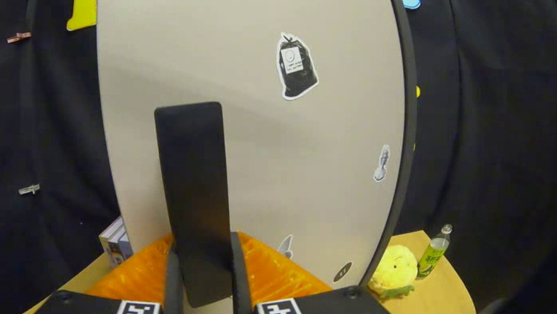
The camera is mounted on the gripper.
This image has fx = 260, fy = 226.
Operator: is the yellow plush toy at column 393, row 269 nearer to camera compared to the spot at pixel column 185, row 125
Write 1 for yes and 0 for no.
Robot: 0
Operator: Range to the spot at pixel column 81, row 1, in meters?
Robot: That's 0.581 m.
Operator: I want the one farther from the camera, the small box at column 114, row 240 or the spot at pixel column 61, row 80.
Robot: I'd go with the spot at pixel column 61, row 80.
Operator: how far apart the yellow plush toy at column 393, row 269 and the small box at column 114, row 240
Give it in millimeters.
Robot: That's roughly 629 mm.
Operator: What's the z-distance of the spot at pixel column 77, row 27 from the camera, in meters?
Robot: The spot at pixel column 77, row 27 sits about 0.608 m away.
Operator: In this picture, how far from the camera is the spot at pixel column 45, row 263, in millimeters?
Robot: I'd estimate 668 mm.
